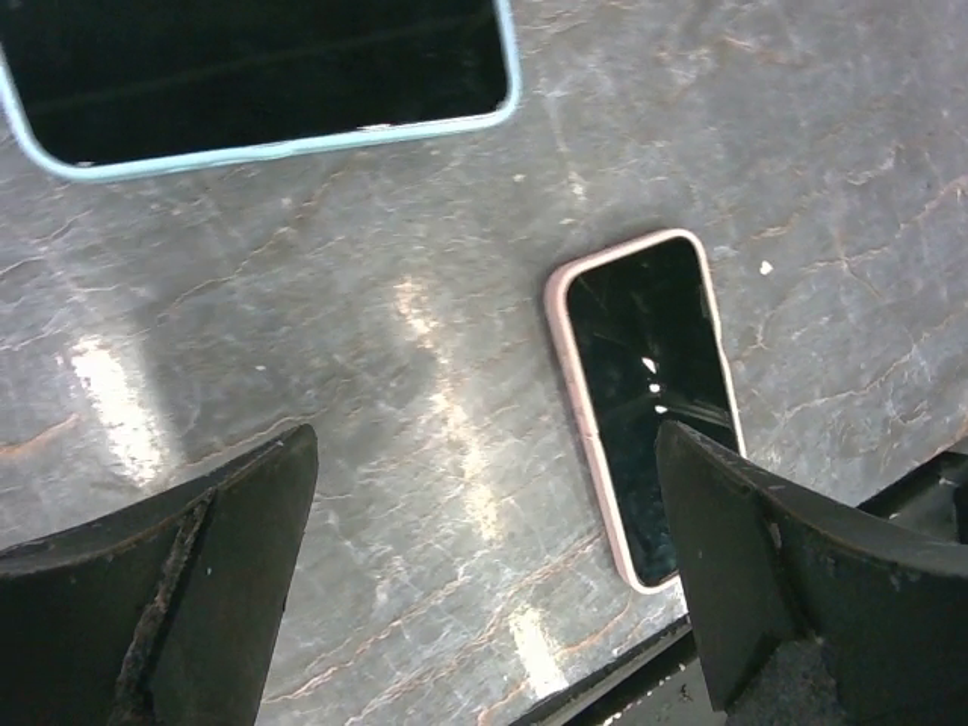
**Question:** How far in front of the tool tip does the soft pink phone case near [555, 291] sit along the tool axis, ignoring sideways offset? [cm]
**Answer:** approximately 8.5 centimeters

**Question:** In the left-right direction, how far is the soft pink phone case from the fingers? [cm]
**Answer:** right by 2.6 centimeters

